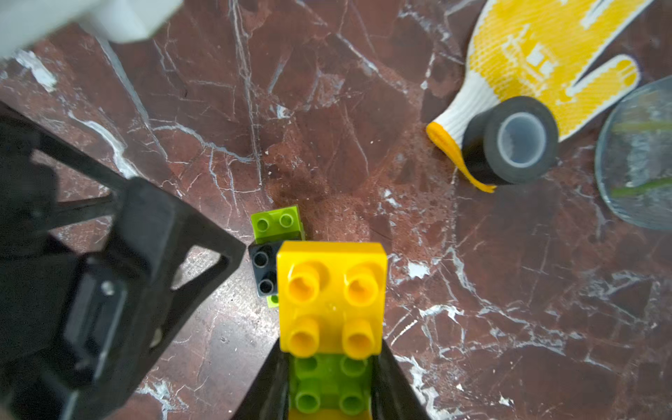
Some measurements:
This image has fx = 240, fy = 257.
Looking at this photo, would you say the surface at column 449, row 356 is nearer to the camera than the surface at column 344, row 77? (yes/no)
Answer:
No.
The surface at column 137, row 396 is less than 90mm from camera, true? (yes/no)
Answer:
No.
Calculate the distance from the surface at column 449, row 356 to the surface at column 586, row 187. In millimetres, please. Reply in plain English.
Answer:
My estimate is 194mm.
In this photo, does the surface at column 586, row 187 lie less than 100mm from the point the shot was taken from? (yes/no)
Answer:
No.
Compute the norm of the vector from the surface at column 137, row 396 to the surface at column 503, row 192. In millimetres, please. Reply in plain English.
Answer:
That's roughly 366mm.
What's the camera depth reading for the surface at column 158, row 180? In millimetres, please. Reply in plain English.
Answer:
191mm, roughly.
